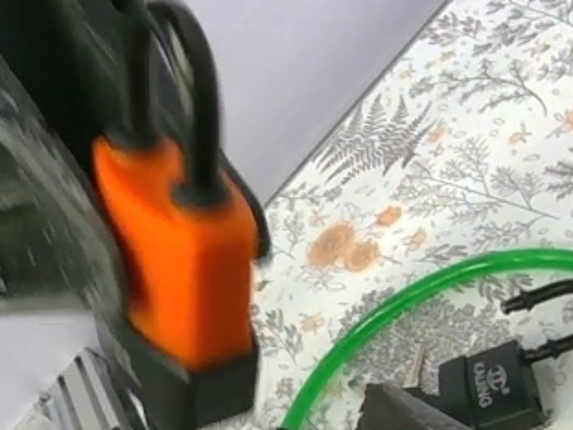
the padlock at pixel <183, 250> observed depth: 124 mm
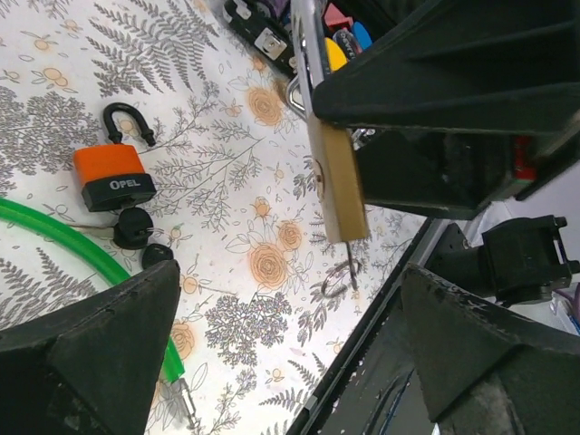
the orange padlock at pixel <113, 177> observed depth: 263 mm
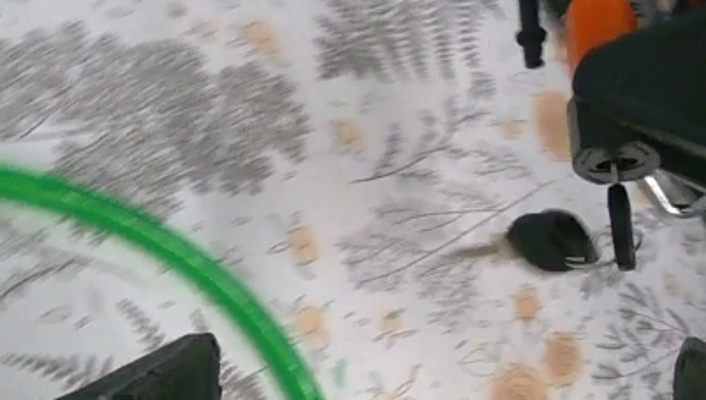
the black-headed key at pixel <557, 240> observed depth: 414 mm
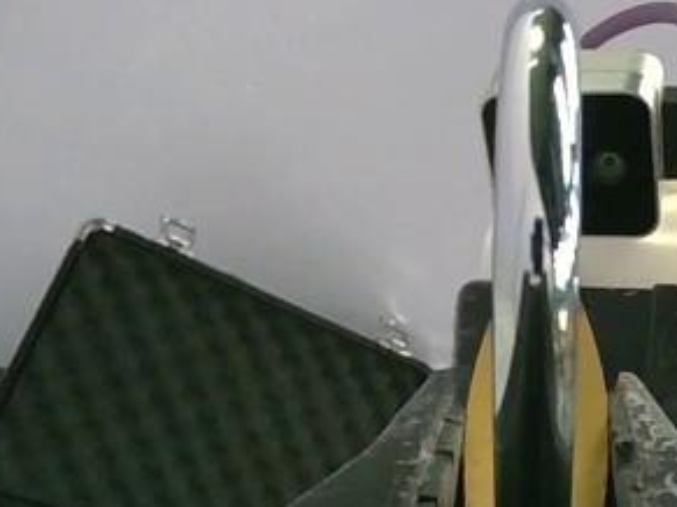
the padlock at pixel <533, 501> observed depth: 95 mm
